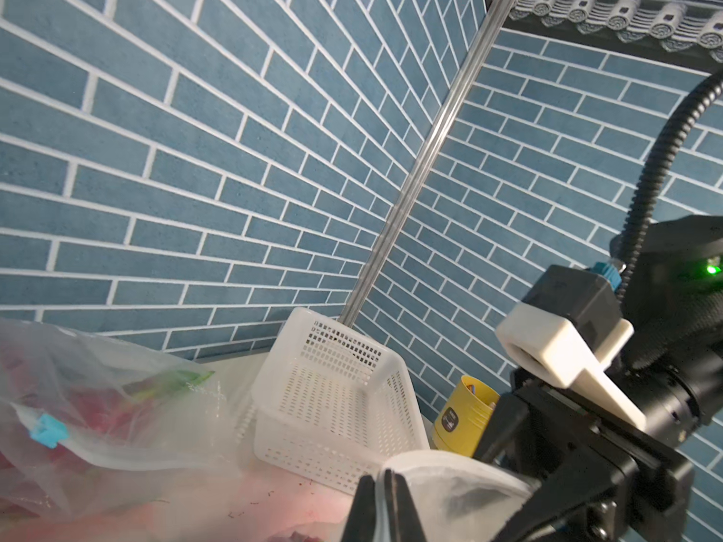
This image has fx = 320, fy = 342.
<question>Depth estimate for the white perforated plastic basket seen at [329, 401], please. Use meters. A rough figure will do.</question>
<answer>0.60 m</answer>
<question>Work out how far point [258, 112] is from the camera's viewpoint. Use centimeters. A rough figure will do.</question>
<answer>46 cm</answer>
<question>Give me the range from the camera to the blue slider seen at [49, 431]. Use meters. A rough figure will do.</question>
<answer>0.17 m</answer>
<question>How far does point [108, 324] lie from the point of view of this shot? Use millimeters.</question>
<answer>442 mm</answer>
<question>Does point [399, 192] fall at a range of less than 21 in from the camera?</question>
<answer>no</answer>
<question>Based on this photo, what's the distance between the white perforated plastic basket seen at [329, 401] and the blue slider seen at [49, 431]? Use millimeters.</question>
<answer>473 mm</answer>
